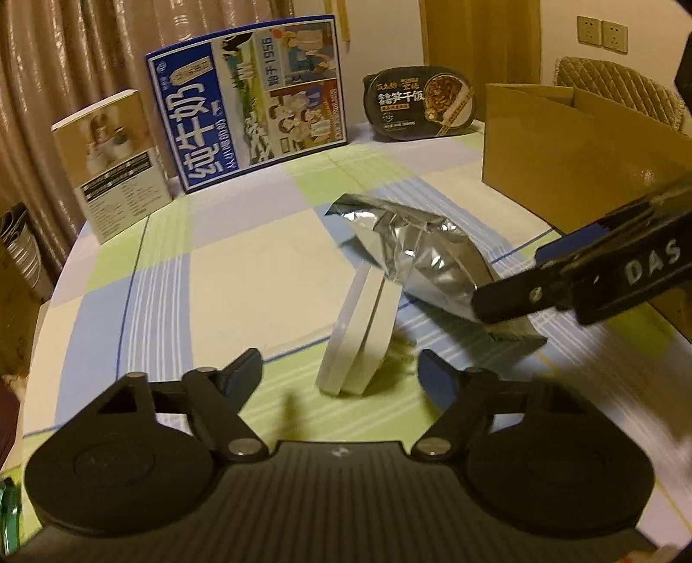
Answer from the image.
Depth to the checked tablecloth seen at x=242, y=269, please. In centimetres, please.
28.4 cm
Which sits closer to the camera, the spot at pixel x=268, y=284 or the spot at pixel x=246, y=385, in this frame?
the spot at pixel x=246, y=385
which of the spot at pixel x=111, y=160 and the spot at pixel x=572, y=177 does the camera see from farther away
the spot at pixel x=111, y=160
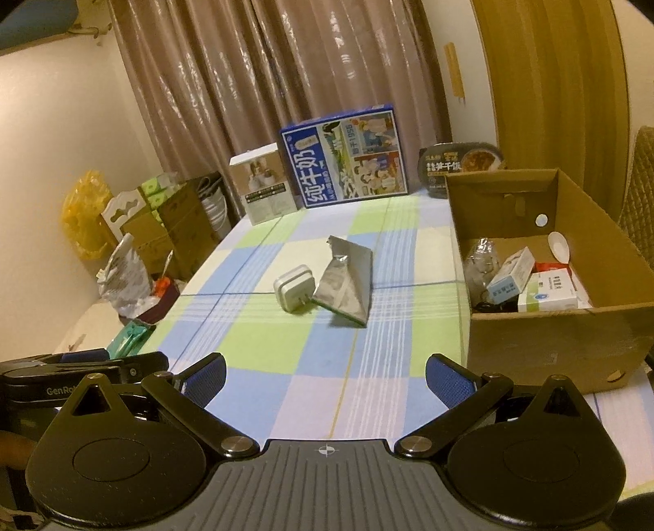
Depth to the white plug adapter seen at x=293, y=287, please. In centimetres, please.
44.9 cm
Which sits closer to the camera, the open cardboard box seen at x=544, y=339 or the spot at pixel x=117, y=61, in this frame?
the open cardboard box seen at x=544, y=339
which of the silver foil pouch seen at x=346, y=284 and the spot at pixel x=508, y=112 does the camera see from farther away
the spot at pixel x=508, y=112
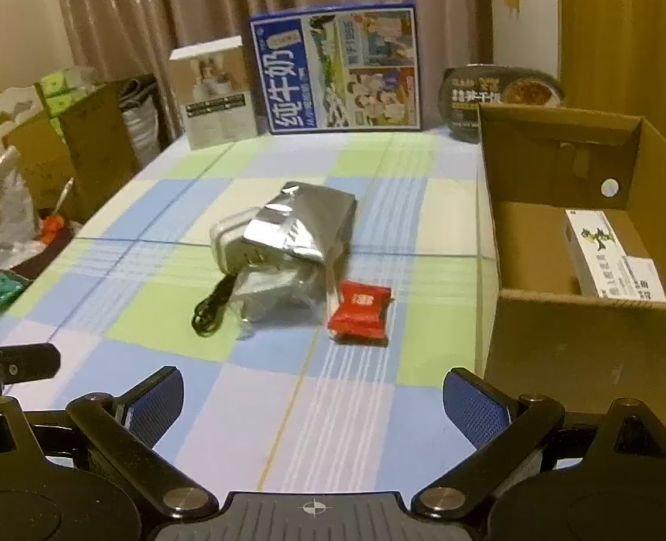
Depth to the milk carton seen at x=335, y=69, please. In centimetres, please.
66.7 cm
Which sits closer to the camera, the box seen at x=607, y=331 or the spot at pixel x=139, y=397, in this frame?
the spot at pixel x=139, y=397
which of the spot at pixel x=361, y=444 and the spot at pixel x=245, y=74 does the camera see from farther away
the spot at pixel x=245, y=74
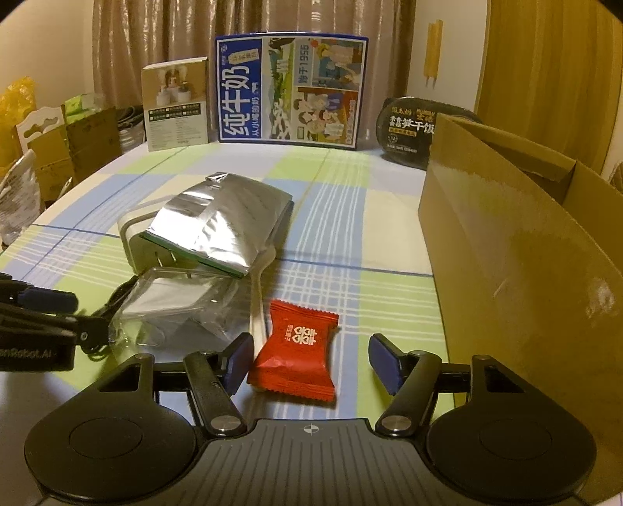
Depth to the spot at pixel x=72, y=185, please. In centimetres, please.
79.5 cm
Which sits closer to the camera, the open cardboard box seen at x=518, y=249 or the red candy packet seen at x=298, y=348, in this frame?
the open cardboard box
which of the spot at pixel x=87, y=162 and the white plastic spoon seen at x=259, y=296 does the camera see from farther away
the spot at pixel x=87, y=162
